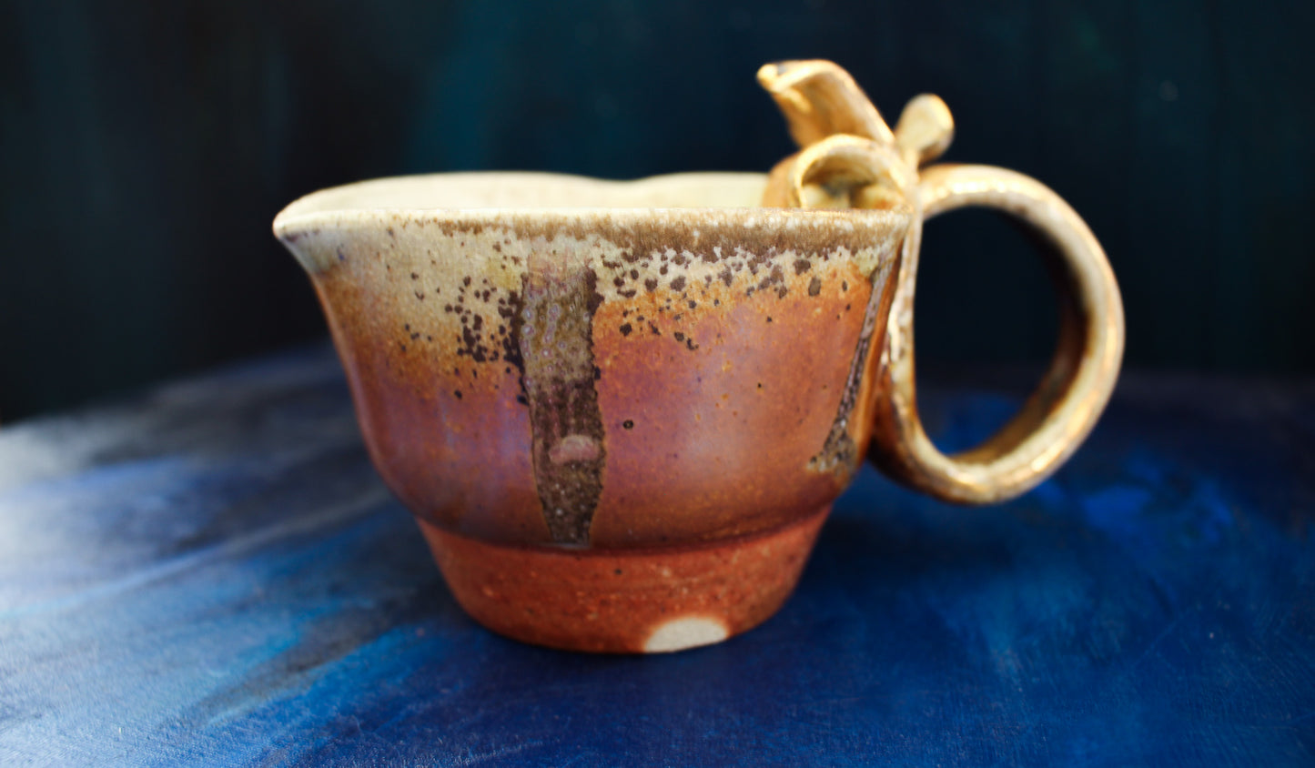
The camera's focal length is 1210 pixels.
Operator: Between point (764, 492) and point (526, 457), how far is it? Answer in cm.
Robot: 3.8
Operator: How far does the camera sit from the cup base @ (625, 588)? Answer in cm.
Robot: 19.5
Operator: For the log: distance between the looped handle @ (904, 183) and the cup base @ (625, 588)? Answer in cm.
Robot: 8.1
